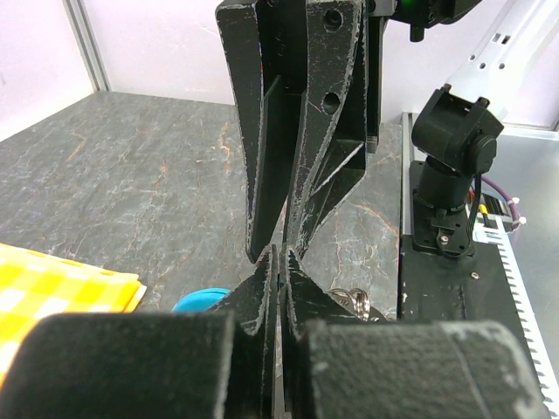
**Question:** So is point 261,43 further from the camera than 30cm, would you say?
**Answer:** no

**Question:** How far is point 261,43 located from point 151,372 in cm?
**Answer:** 15cm

**Question:** Next, the distance between point 444,133 and point 389,178. Give it in cm.
**Answer:** 16cm

**Question:** What is the depth value of point 137,30 in cm?
**Answer:** 74cm

**Question:** How much distance separates the camera from point 444,133 in cm?
**Answer:** 38cm

**Question:** Find the real distance, not the image one, between point 106,252 and point 137,30. Give it in cm.
**Answer:** 57cm

**Question:** How far is point 389,178 from me, looking through this camera in cm?
**Answer:** 53cm

